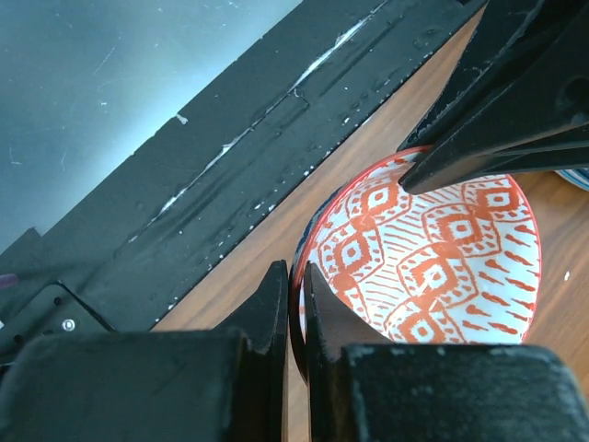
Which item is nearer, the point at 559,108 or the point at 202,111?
the point at 559,108

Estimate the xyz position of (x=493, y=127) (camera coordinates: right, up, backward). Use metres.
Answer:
(0.052, 0.027, -0.097)

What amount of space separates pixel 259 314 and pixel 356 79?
0.905 ft

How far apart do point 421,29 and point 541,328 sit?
28.9 centimetres

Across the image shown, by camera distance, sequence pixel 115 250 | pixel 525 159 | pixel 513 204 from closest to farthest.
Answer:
pixel 525 159
pixel 513 204
pixel 115 250

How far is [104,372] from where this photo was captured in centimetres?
3.2

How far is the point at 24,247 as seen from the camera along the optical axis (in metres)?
0.283

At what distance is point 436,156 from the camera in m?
0.123

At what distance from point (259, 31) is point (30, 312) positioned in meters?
0.291

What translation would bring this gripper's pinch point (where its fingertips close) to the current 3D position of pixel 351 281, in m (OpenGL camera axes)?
(0.026, -0.009, -0.031)

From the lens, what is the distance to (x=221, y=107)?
300mm

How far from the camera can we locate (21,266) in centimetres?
28.3

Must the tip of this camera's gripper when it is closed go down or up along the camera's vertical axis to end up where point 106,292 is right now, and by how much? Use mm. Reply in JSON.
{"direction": "down", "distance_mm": 35}

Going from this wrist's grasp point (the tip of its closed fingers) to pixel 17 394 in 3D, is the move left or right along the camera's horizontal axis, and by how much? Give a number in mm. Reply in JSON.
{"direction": "left", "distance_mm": 23}

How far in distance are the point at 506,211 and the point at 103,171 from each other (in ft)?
0.938

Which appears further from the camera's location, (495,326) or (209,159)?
(209,159)

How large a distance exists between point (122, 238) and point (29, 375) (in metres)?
0.286

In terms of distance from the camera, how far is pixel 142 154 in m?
0.294

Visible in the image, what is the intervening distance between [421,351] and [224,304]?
0.930ft

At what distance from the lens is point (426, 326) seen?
18.3 cm

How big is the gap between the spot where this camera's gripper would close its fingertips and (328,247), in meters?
0.024

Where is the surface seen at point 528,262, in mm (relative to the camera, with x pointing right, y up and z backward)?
(104, -17, -164)

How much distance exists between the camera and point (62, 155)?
0.288 meters

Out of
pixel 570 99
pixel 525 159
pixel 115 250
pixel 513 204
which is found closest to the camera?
pixel 570 99

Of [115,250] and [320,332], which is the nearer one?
[320,332]

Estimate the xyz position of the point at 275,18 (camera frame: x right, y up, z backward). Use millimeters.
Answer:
(-22, 177, -307)

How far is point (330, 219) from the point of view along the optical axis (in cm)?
15.9
